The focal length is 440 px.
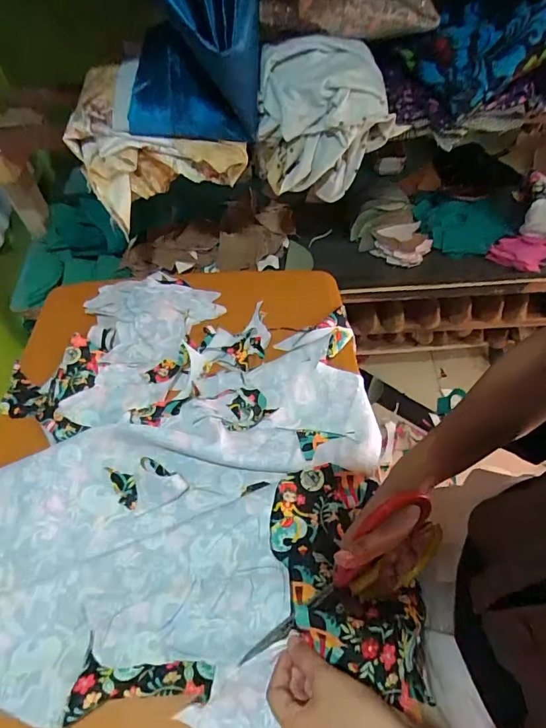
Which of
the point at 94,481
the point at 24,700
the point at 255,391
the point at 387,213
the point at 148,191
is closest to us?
the point at 24,700

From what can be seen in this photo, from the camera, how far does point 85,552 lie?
1.596ft

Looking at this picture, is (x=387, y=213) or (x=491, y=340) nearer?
(x=387, y=213)

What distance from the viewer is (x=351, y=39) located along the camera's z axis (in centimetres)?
61.2

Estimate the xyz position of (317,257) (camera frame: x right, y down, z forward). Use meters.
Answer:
(0.087, -0.206, 0.866)

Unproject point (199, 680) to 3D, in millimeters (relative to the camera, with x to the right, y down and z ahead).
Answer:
(-68, 292, 411)

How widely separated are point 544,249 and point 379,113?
1.415 feet

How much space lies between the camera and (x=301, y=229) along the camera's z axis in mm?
868

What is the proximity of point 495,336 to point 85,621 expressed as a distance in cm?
112.9

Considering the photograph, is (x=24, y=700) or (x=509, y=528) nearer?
(x=509, y=528)

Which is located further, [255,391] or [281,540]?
[255,391]

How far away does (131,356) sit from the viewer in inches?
24.68

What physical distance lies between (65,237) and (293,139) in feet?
1.688

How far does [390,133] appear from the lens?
0.654m

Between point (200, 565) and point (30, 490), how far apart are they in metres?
0.216

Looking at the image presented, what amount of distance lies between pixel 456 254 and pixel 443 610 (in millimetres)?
658

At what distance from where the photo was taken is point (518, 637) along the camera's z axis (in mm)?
272

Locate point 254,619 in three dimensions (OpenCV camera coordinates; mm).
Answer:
(-17, 234, 407)

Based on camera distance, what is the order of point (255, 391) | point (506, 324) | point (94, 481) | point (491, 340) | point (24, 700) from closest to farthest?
point (24, 700) < point (94, 481) < point (255, 391) < point (506, 324) < point (491, 340)

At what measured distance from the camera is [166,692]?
1.346ft

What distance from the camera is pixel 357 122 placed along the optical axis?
1.980 ft

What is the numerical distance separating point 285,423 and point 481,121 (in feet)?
1.692

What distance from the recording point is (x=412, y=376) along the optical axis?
1.446 m
